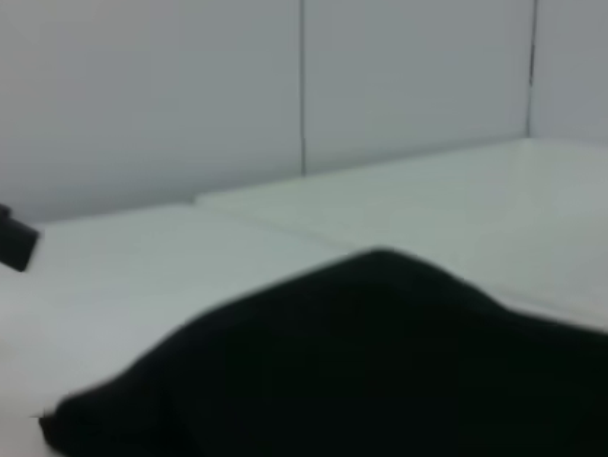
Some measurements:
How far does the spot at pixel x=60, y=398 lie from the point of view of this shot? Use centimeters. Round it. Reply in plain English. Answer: That's 44 cm.
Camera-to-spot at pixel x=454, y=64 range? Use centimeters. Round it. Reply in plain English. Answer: It's roughly 114 cm from the lens.
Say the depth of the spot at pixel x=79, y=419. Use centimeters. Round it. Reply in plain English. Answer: Estimated at 40 cm.
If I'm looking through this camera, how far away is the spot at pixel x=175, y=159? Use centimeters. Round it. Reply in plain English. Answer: I'd say 94 cm.
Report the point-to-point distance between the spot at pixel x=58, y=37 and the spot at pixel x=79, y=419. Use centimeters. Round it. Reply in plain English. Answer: About 54 cm.
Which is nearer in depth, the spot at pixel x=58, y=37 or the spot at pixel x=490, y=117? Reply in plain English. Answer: The spot at pixel x=58, y=37 is closest.
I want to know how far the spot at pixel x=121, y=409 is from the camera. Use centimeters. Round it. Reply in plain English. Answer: Approximately 41 cm.
